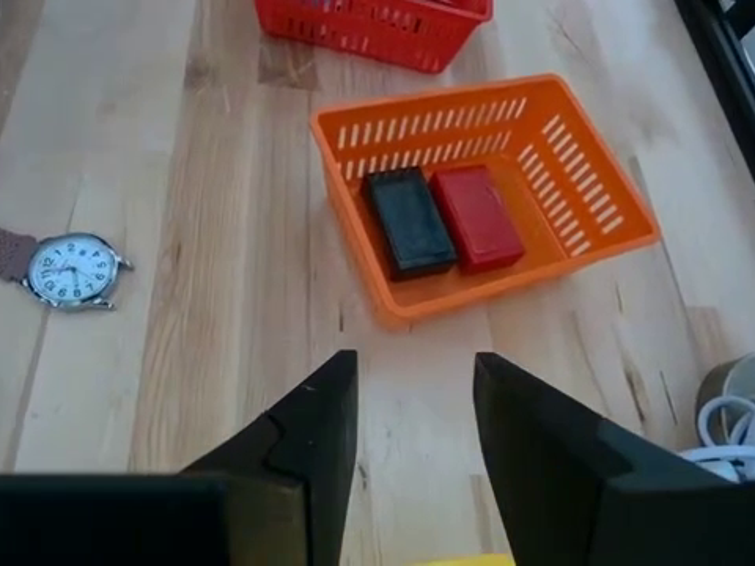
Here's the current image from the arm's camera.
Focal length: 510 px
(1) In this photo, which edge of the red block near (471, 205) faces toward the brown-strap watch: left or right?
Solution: left
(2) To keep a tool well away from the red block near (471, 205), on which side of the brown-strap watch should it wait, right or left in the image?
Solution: left
